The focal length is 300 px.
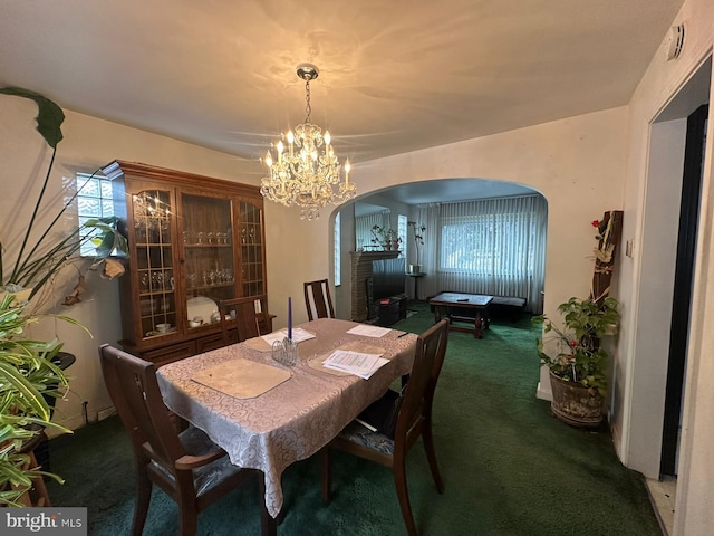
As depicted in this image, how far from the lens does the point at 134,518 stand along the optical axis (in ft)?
4.40

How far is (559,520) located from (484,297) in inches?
153

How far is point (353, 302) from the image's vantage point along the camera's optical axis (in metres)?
5.00

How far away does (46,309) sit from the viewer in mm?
2143

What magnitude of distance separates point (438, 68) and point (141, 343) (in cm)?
283

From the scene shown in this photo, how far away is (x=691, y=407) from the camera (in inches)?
40.7

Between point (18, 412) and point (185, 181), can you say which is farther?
point (185, 181)

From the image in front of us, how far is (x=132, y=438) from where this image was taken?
1312 millimetres

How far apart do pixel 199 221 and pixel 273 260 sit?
114 centimetres

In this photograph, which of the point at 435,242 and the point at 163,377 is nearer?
the point at 163,377

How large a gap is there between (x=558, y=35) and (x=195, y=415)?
97.8 inches

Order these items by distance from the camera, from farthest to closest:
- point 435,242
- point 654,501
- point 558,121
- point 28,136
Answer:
point 435,242 → point 558,121 → point 28,136 → point 654,501

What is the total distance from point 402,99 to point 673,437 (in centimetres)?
271

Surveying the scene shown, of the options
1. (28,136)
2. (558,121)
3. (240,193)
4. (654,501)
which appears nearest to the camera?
(654,501)

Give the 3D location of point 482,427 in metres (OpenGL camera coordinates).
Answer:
(0.97, -1.23, -2.28)

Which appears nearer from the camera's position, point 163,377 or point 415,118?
point 163,377

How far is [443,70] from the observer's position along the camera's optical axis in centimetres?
175

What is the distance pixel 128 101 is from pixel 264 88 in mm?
1005

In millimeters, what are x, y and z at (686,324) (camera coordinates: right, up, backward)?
(1869, -319, -1674)

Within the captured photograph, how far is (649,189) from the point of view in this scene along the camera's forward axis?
5.56 feet

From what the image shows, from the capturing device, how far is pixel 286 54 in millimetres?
1591

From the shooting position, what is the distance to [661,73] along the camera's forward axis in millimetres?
1545

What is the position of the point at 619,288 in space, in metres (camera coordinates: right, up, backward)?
(1.96, -0.15, -2.20)
